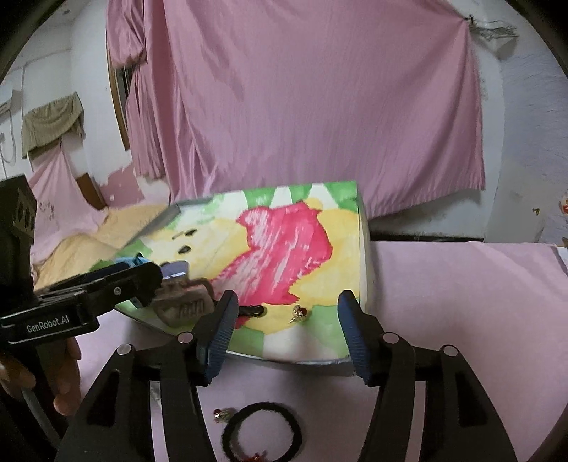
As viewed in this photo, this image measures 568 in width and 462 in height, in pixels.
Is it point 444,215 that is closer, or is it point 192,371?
point 192,371

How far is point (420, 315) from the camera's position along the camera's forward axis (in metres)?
0.16

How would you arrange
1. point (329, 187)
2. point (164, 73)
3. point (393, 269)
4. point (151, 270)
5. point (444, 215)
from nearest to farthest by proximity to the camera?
point (151, 270)
point (393, 269)
point (329, 187)
point (164, 73)
point (444, 215)

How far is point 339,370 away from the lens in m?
0.12

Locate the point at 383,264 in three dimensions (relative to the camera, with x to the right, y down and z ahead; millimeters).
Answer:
(106, 26, 218)

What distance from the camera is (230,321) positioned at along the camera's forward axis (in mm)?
101

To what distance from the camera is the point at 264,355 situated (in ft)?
0.51

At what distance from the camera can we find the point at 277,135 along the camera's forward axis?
0.86m

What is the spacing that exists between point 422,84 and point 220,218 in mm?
932

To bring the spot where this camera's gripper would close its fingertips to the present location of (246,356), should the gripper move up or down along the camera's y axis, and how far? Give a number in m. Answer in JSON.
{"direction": "down", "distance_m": 0.040}

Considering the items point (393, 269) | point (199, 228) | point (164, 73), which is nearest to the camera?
point (393, 269)

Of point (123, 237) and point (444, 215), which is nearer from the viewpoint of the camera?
point (444, 215)

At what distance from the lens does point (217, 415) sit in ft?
0.37

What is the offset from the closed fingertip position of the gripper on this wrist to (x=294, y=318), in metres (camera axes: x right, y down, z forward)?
(0.007, 0.031, 0.051)

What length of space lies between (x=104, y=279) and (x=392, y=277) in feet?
0.80

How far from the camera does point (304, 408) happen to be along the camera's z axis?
11.7 centimetres

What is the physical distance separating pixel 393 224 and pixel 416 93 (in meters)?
0.69

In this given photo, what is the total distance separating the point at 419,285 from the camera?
18.3 cm

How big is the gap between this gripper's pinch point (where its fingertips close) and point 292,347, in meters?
0.06

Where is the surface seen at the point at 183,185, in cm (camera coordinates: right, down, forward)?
(-51.4, -27.4, 99.0)

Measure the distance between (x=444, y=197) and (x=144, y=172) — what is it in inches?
78.16

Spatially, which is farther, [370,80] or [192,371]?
[370,80]

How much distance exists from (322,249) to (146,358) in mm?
214

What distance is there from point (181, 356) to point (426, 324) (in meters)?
0.18

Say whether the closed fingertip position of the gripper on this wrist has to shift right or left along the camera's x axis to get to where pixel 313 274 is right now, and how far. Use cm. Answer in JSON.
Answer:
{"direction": "right", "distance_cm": 2.8}

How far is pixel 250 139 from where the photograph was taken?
0.88 m

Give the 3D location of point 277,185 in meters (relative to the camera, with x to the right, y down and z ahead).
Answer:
(-0.038, -0.243, 0.954)
